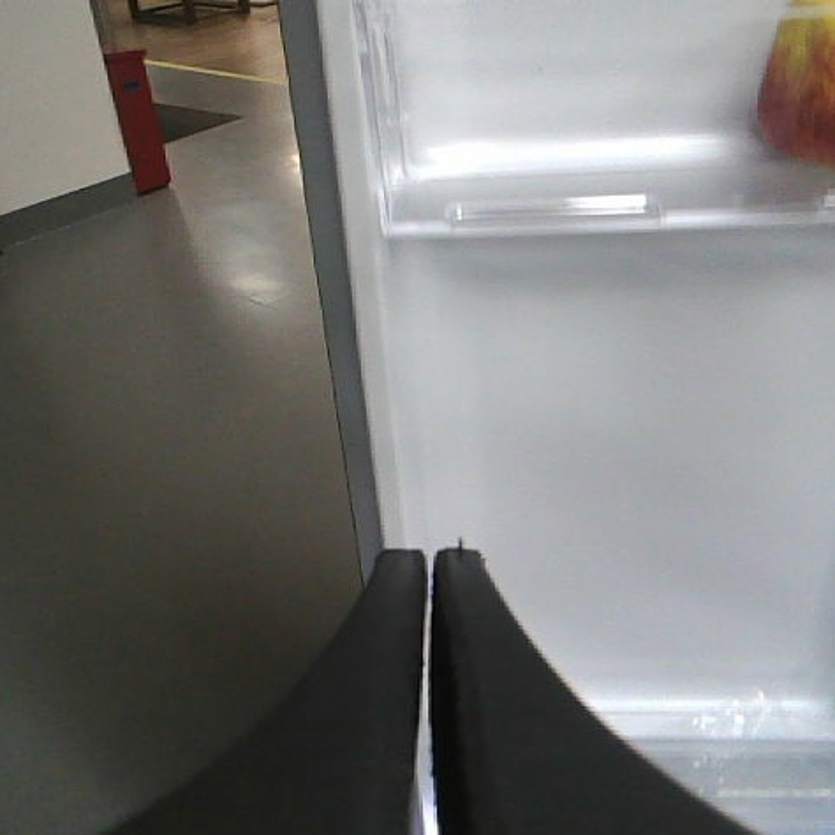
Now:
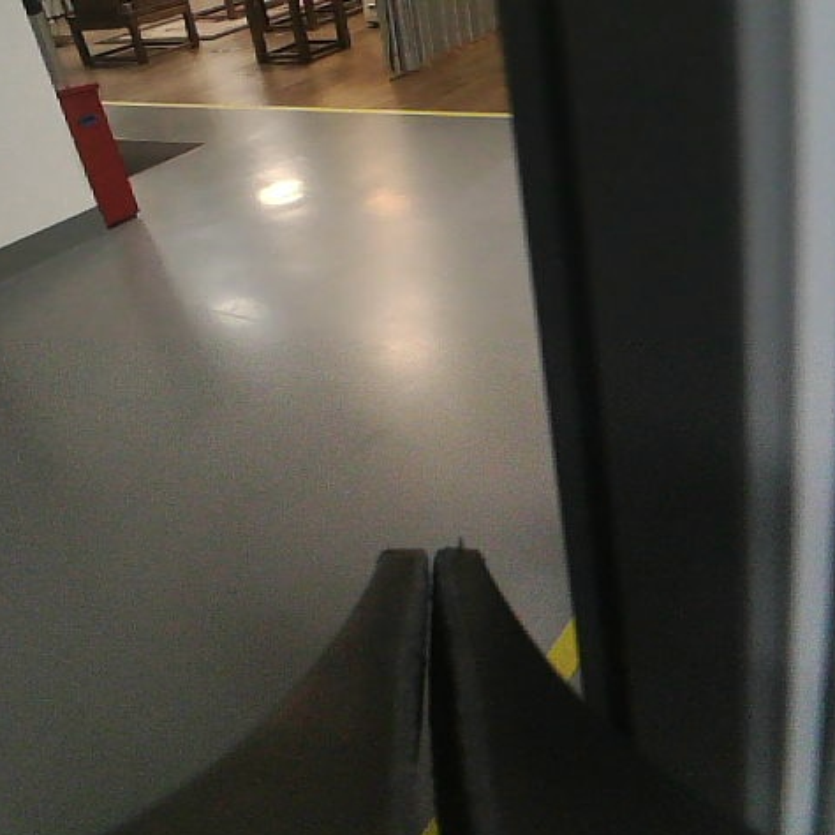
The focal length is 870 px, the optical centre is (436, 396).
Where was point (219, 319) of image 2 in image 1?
[239, 302]
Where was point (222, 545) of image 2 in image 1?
[219, 535]
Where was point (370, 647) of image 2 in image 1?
on the gripper
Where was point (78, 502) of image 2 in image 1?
[83, 475]
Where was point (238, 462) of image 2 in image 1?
[243, 452]
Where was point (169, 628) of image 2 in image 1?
[159, 613]
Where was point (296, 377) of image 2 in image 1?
[308, 372]
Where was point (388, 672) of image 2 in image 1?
on the gripper
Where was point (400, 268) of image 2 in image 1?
hidden
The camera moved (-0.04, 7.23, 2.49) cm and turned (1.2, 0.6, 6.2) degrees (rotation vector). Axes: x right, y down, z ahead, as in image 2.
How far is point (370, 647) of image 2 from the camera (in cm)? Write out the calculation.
In image 1: it moves with the camera, so can't triangulate
Depth by eye ≈ 8.8 cm
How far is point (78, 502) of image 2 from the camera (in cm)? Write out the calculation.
In image 1: (83, 475)
Lens distortion: small
With the camera's turn undone = (83, 475) rotated by (-1.2, -0.6, -6.2) degrees = (83, 532)
Shift in y = 532 − 502 = 30 px
Pixels from centre = 532 − 396 = 136 px
Depth = (focal length × move down − pixels from centre × move ahead) / shift = (870 × 7.23 − 136 × 2.49) / 30 = (6290.1 − 338.64) / 30 = 5951.46 / 30 = 198.4 cm
